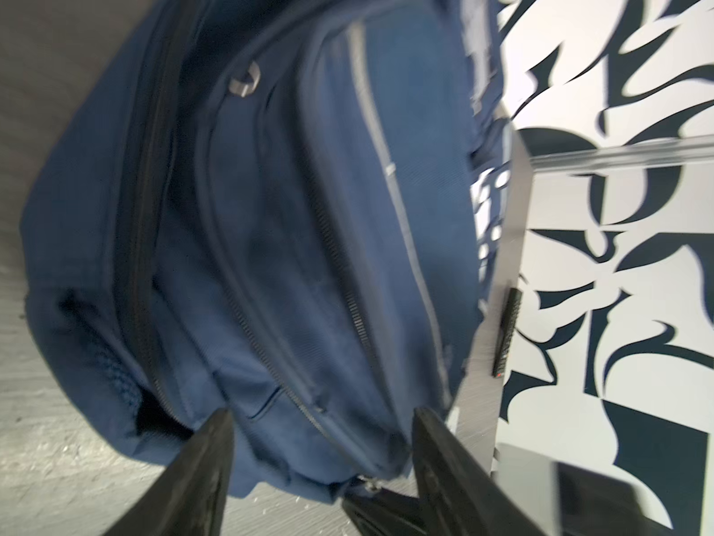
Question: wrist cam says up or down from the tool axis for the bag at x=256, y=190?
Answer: up

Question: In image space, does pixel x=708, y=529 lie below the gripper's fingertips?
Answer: yes

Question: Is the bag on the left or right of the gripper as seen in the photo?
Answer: left

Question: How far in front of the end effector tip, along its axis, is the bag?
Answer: 7 cm

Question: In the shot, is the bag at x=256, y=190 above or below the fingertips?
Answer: above

